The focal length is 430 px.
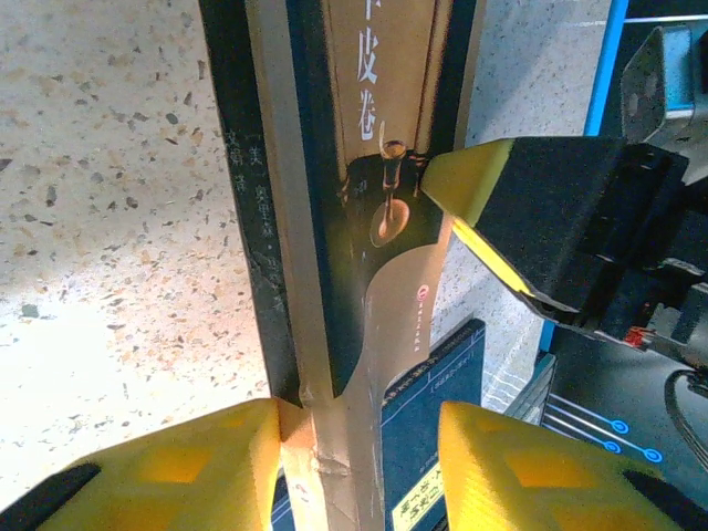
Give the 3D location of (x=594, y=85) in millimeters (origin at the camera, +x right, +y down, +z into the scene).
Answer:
(208, -155, 368)

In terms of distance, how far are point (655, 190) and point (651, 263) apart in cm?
2.7

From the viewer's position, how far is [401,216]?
6.86 inches

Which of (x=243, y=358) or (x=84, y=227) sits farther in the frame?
(x=243, y=358)

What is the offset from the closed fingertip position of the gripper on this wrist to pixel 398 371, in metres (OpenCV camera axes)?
(0.023, 0.024, 0.142)

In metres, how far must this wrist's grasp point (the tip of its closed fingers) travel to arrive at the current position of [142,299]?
0.072

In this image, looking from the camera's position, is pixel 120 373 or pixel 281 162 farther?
pixel 120 373

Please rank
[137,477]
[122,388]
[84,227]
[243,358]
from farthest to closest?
[243,358], [122,388], [84,227], [137,477]

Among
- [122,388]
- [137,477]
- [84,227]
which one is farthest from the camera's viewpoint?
[122,388]

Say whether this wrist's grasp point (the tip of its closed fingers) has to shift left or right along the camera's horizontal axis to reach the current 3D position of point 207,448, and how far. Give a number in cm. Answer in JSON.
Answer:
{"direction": "left", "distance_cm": 2.5}

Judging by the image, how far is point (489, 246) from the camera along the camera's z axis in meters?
0.151

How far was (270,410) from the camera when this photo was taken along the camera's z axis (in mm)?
84

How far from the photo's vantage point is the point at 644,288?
5.43 inches

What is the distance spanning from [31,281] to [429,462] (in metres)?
0.261

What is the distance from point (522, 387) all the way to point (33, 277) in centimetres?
46.6

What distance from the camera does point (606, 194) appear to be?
0.144 m

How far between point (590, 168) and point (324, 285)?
0.339 ft

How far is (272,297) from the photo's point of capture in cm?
8.8

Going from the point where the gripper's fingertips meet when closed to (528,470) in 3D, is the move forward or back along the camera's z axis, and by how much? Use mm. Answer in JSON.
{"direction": "back", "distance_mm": 22}

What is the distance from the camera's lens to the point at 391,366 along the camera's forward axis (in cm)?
22.4

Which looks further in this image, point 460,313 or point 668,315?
point 460,313

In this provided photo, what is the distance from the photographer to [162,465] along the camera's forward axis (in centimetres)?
7.0

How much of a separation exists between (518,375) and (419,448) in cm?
20.9

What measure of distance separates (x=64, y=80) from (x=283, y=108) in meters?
0.054

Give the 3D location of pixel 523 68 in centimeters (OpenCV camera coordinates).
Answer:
(9.8, -11.4, 24.7)

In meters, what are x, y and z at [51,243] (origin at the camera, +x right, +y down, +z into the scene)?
(-0.072, -0.005, 0.101)

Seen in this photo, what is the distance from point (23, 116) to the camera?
0.090m
